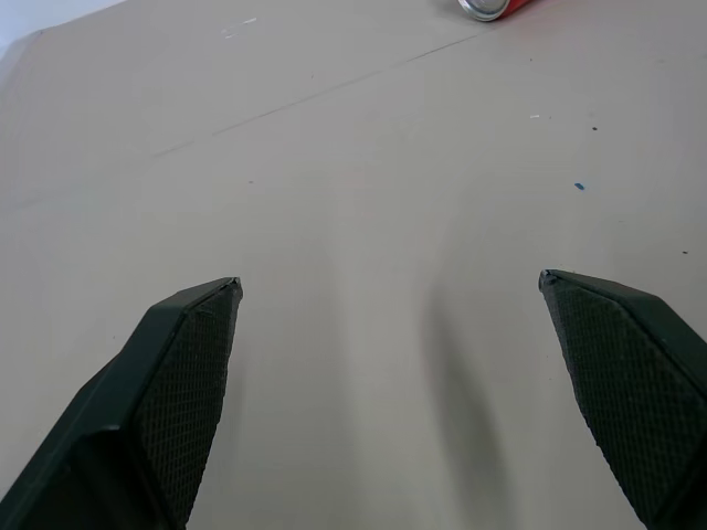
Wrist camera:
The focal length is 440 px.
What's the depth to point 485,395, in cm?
About 14 cm.
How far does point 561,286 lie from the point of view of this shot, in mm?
About 93 mm.
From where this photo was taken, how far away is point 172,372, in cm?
About 6 cm.
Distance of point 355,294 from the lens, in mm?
About 179 mm.
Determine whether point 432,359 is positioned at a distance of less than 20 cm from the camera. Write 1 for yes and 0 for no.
1
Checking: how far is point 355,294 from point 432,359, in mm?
About 43 mm.
